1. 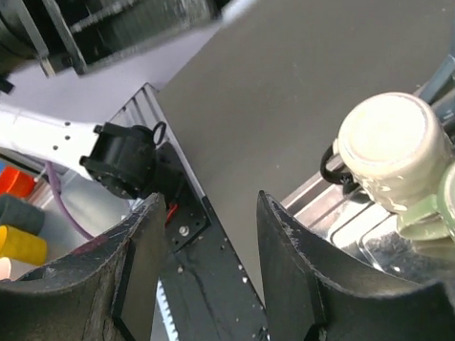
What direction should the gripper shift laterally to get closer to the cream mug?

right

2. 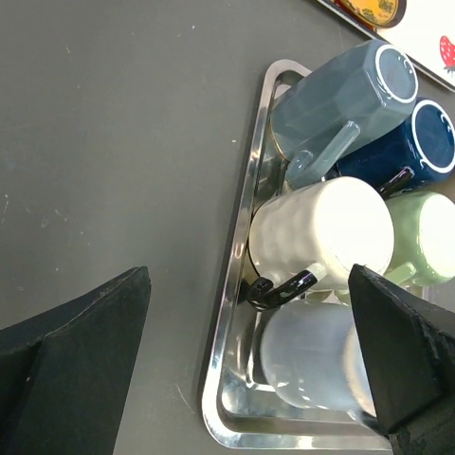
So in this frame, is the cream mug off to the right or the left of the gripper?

right

